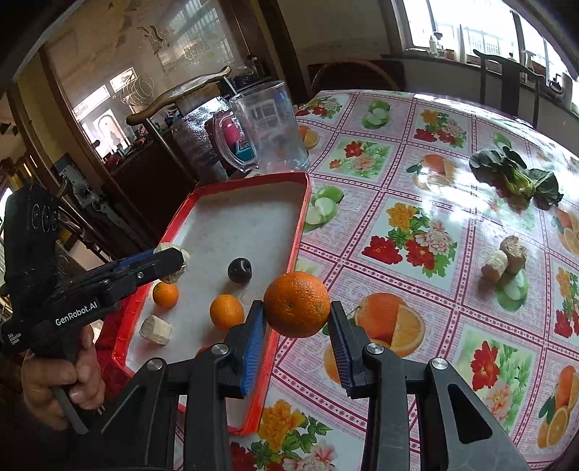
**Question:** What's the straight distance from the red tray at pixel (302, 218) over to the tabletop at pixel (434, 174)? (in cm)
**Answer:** approximately 20 centimeters

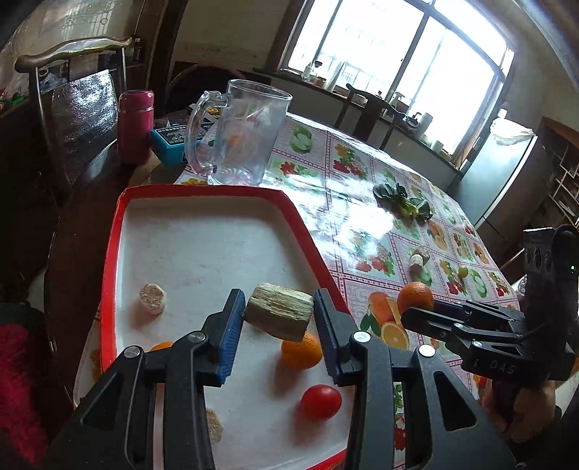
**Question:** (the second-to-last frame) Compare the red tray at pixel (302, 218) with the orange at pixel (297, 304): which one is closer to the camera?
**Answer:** the orange

